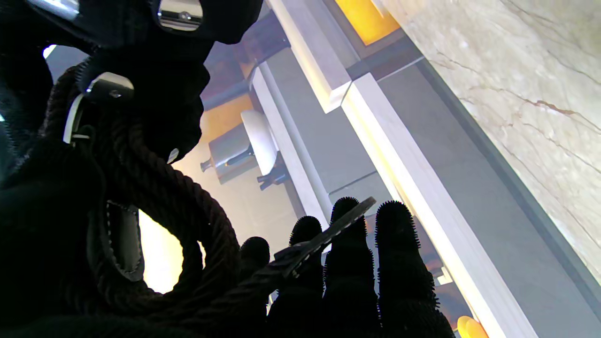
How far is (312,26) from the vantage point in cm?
50.9

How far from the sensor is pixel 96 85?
0.257 ft

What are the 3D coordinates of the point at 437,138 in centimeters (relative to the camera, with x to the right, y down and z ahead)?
(21.7, -5.9, 38.5)

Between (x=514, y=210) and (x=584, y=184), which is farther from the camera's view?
(x=514, y=210)

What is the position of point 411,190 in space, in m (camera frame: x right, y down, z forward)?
(0.173, 0.019, 0.378)

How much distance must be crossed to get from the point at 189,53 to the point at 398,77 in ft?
1.357

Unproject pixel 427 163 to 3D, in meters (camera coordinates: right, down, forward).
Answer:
(0.199, -0.021, 0.381)

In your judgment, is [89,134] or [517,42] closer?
[89,134]

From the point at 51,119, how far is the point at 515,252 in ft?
1.480

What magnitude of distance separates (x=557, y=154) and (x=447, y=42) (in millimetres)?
181

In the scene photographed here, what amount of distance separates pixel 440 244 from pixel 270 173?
28.5 centimetres

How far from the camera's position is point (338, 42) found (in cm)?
48.2

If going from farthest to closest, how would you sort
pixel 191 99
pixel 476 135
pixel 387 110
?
pixel 387 110
pixel 476 135
pixel 191 99

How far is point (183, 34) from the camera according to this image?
0.081 meters

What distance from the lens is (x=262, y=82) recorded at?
1.698ft

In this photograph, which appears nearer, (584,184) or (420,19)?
(584,184)

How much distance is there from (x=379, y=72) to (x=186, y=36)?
42.6 centimetres

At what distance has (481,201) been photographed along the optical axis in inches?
13.69

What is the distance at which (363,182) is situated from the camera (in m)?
0.404

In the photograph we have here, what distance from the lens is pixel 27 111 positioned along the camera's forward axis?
4.40 inches

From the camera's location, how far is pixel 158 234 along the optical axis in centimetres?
51.1

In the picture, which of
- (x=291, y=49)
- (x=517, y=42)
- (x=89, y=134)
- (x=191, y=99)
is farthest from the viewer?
(x=291, y=49)

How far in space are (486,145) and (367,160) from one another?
16.4 centimetres
